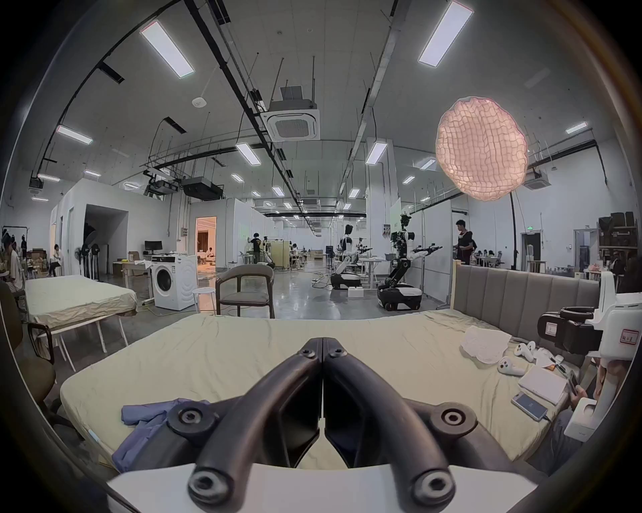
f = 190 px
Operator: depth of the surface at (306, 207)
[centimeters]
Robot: 870.8 centimeters
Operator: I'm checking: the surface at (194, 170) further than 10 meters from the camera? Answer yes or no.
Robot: No
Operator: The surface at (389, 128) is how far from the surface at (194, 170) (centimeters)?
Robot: 796.2 centimeters
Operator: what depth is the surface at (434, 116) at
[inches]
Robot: 160.5 inches
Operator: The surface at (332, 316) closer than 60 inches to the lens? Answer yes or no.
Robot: No
